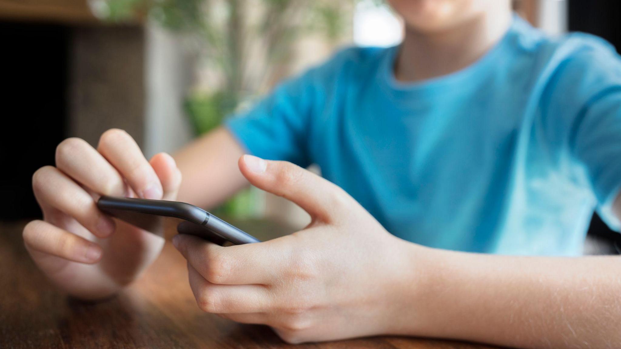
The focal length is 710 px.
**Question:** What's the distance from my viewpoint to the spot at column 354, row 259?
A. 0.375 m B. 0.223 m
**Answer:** A.

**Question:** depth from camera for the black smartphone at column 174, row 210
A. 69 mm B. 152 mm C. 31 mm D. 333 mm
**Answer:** D.

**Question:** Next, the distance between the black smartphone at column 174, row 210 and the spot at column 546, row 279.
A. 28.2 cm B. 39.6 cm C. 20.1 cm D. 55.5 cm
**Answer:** C.

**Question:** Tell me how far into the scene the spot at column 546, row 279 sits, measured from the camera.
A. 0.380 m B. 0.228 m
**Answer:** A.

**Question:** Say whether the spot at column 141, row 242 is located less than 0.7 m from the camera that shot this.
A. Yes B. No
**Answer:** A.

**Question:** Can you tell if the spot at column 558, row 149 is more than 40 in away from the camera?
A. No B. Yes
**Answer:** A.

